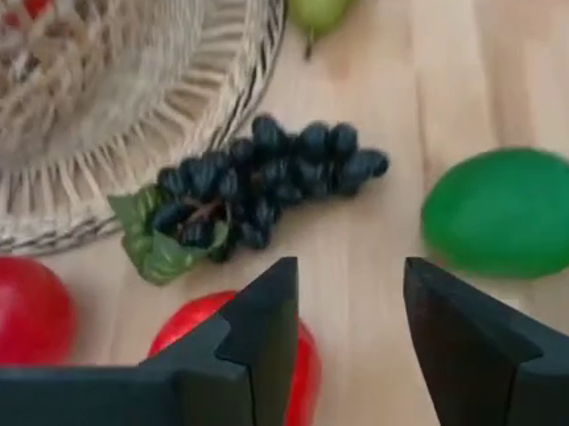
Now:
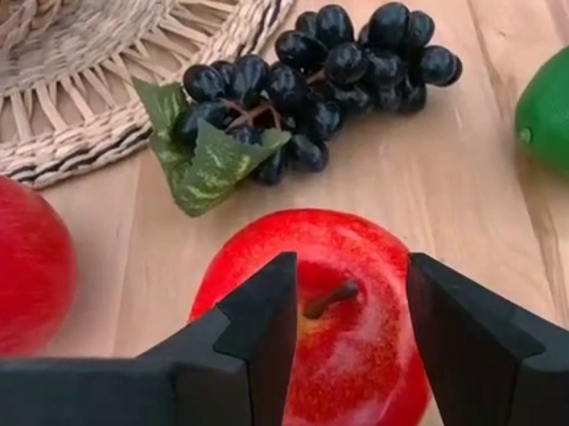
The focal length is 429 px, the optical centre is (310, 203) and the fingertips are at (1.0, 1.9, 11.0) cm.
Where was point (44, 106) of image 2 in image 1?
[64, 181]
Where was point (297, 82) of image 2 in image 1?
[239, 186]
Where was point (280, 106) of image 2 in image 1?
[231, 200]
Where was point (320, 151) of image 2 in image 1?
[261, 235]
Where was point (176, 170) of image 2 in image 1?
[149, 253]
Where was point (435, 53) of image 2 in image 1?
[353, 163]
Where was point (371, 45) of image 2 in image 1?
[301, 155]
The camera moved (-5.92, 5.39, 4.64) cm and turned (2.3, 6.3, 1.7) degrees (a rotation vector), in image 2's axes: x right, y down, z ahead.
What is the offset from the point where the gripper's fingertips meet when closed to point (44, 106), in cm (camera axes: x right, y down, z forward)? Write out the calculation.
In image 1: (64, 181)
Lens distortion: small
Without the rotation = (64, 181) rotated by (-2.3, -6.3, -1.7) degrees = (-3, 206)
Disparity in y = 206 - 106 = 100 px
Pixels from centre = 206 - 203 = 3 px
Depth = (focal length * move down - pixels from centre * move ahead) / disparity = (429 * 5.39 - 3 * 4.64) / 100 = (2312.31 - 13.92) / 100 = 2298.39 / 100 = 23.0 cm
Right of the camera ≈ -14.5 cm
Down from the camera ≈ -5.3 cm
Offset = (right, down, depth) - fingertips = (-14.5, -5.3, 23.0) - (1.0, 1.9, 11.0) = (-15.5, -7.2, 12.0) cm
Between the fingers? no
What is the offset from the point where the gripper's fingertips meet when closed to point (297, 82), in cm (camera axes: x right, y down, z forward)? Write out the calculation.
In image 1: (239, 186)
Lens distortion: small
Without the rotation = (239, 186) rotated by (-2.3, -6.3, -1.7) degrees = (189, 206)
Disparity in y = 206 - 82 = 124 px
Pixels from centre = 206 - 203 = 3 px
Depth = (focal length * move down - pixels from centre * move ahead) / disparity = (429 * 5.39 - 3 * 4.64) / 124 = (2312.31 - 13.92) / 124 = 2298.39 / 124 = 18.5 cm
Right of the camera = (x - centre x) * depth / focal length = (297 - 310) * 18.5 / 429 = -0.6 cm
Down from the camera = (y - centre y) * depth / focal length = (82 - 203) * 18.5 / 429 = -5.2 cm
Offset = (right, down, depth) - fingertips = (-0.6, -5.2, 18.5) - (1.0, 1.9, 11.0) = (-1.6, -7.1, 7.5) cm
Between the fingers? no
